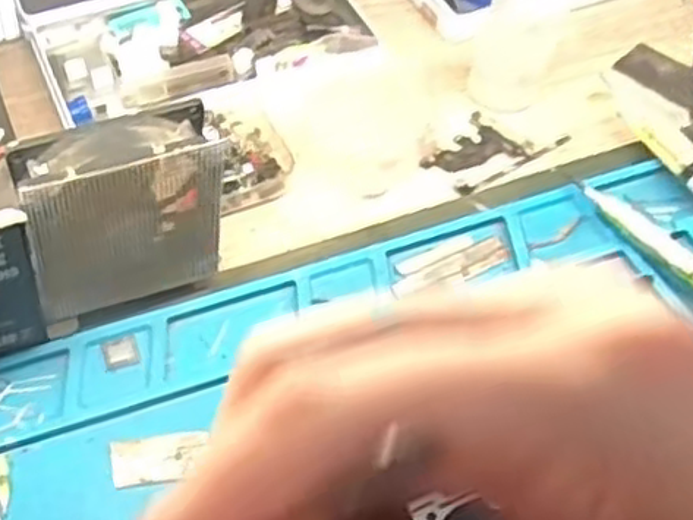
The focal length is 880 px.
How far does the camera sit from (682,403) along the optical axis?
12.0 centimetres

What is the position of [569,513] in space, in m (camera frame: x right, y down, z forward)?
(0.026, 0.031, 0.118)

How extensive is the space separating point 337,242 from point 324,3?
17.1 centimetres

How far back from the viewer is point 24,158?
0.316m

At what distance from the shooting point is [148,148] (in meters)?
0.320

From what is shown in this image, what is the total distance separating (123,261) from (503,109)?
0.222m

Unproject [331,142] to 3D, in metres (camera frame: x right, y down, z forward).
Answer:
(-0.011, -0.058, 0.445)

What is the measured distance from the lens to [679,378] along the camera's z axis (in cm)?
12.1

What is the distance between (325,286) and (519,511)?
27.9cm

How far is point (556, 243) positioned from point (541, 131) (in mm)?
77

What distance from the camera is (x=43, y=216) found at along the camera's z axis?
0.313 meters

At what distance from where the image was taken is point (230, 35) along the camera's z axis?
0.491 metres

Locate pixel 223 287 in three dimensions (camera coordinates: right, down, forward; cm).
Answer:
(-5.7, 1.2, 39.3)

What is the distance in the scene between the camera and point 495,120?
474 mm

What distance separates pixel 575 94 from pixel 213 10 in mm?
198

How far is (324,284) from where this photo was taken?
15.52 inches

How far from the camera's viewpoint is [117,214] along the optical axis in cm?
33.2

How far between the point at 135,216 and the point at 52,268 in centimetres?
3.9
